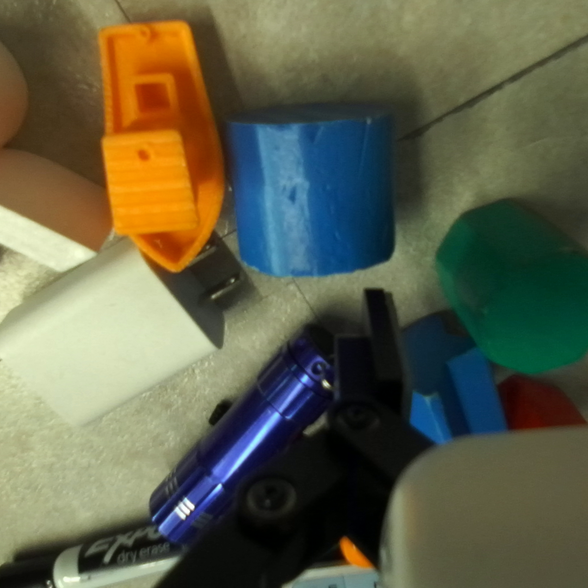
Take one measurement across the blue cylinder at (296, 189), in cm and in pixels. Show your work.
Physical size: about 4.1 cm
Opposite edges: (233, 190), (392, 189)
Size in the image = sqrt((392 - 233)^2 + (190 - 189)^2) = 159 px
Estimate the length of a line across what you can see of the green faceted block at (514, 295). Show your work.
Physical size: about 3.8 cm
Opposite edges: (478, 345), (561, 233)
Size in the image = sqrt((561 - 478)^2 + (345 - 233)^2) = 139 px
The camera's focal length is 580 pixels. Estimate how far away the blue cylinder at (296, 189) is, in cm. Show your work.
Distance from the camera = focal length * physical size / size in the image = 580 * 4.1 / 159 = 15.0 cm
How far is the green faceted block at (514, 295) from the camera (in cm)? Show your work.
Distance from the camera = focal length * physical size / size in the image = 580 * 3.8 / 139 = 15.9 cm
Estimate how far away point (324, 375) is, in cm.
17.7
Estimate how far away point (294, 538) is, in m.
0.095
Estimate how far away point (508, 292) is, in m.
0.152
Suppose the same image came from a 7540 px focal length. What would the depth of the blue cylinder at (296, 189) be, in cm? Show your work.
Distance from the camera = focal length * physical size / size in the image = 7540 * 4.1 / 159 = 194.4 cm
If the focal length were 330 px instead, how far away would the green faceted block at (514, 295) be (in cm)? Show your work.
Distance from the camera = focal length * physical size / size in the image = 330 * 3.8 / 139 = 9.0 cm
